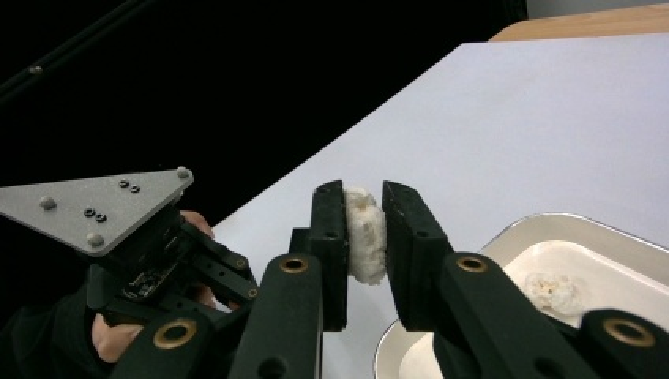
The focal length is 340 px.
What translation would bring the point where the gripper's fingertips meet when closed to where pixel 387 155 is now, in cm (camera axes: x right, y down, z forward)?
(5.4, -4.6, 29.1)

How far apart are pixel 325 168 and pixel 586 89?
29.2cm

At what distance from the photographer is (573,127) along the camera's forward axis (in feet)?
0.911

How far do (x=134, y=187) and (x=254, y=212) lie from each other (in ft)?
0.965

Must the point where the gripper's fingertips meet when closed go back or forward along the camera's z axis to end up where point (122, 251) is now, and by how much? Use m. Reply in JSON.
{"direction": "forward", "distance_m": 0.064}

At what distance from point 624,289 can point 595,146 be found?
12.5 centimetres

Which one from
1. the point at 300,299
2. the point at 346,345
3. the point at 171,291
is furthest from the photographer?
the point at 346,345

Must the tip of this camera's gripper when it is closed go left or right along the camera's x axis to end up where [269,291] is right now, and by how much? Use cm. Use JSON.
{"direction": "left", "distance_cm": 2.1}

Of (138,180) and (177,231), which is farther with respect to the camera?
(177,231)

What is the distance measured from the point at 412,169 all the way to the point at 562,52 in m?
0.209

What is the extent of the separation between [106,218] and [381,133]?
34.8cm

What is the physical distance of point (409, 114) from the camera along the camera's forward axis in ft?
1.495

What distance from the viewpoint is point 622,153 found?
23.5cm

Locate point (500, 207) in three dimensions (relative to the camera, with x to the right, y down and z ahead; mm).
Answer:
(125, 14, 257)

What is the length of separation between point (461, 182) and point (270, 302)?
27.2 centimetres

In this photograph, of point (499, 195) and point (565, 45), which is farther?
point (565, 45)

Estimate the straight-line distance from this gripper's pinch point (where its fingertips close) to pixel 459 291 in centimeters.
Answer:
5.4

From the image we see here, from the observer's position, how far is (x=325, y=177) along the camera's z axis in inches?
17.40

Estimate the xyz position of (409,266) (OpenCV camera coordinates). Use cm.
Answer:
(1.7, 1.8, 7.8)

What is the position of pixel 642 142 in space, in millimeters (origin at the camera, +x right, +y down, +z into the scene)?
(211, -32, 233)

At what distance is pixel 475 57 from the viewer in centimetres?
47.6

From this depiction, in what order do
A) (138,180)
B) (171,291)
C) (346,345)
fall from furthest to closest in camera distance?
(346,345), (171,291), (138,180)

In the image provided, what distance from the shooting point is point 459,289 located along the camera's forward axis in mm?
61

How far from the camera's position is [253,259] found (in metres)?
0.386

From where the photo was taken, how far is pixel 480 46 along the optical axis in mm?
499

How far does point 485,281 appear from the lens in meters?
0.063

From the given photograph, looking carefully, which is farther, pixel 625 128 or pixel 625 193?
pixel 625 128
